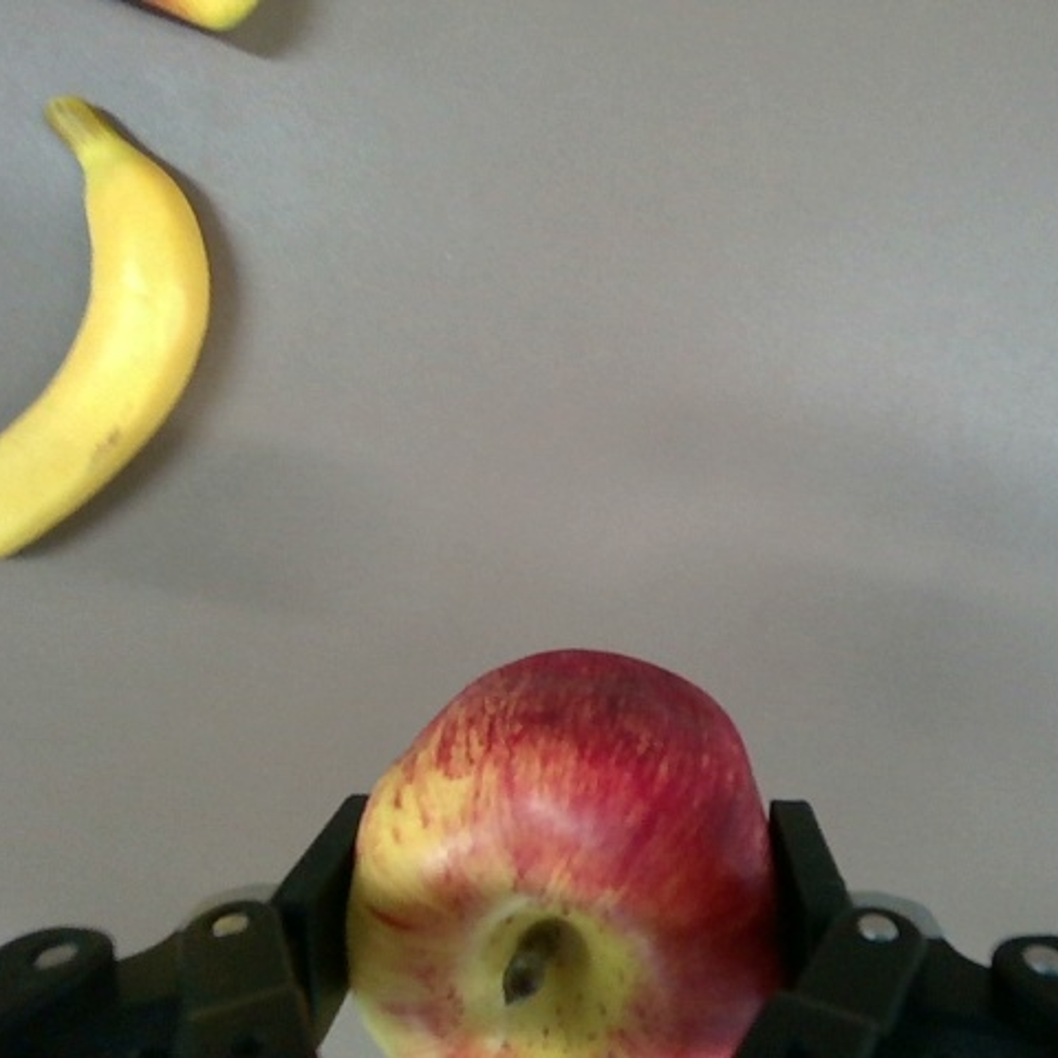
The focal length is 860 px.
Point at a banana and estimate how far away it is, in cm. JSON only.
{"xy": [122, 375], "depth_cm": 31.8}
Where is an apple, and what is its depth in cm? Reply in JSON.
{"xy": [563, 891], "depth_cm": 12.0}
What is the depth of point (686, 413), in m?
0.377
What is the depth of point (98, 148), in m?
0.315
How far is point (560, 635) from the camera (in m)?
0.399
